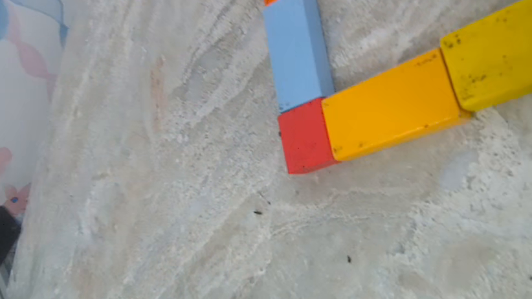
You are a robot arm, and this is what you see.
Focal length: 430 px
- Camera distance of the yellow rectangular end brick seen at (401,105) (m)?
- 0.188 m
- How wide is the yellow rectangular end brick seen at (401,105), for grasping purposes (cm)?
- 3.0 cm
